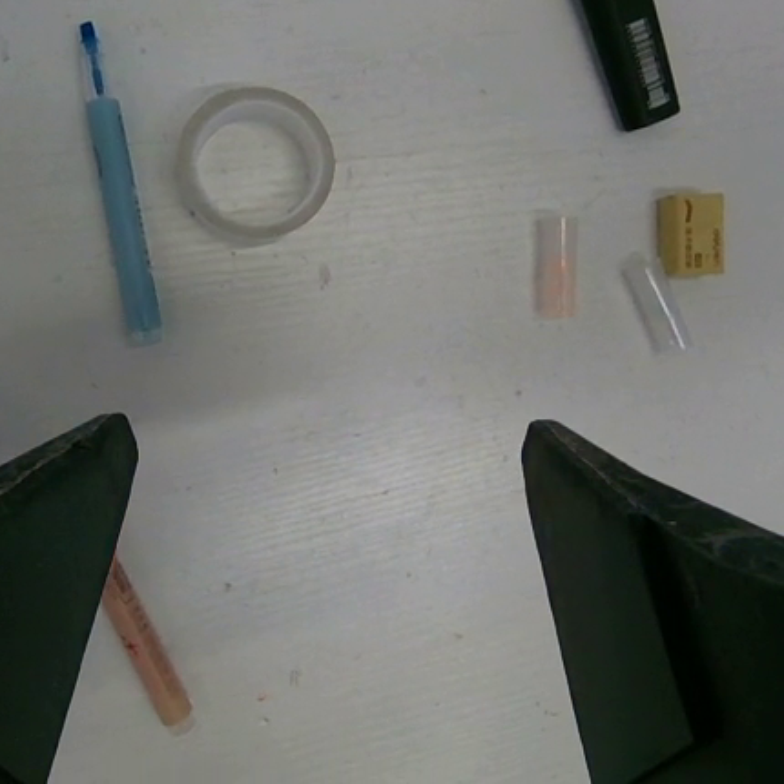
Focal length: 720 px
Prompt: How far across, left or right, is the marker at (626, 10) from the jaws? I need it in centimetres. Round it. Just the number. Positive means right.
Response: 11

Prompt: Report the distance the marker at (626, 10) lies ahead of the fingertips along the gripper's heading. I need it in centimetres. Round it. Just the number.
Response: 18

